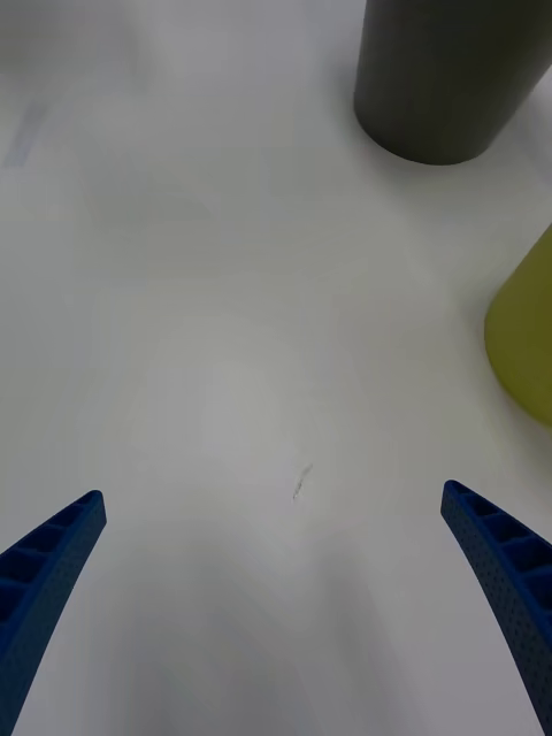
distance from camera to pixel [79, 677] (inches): 10.5
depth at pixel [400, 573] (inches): 12.1
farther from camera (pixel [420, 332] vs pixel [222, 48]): pixel [222, 48]
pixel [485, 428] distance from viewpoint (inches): 13.8
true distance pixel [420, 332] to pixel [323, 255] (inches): 4.2
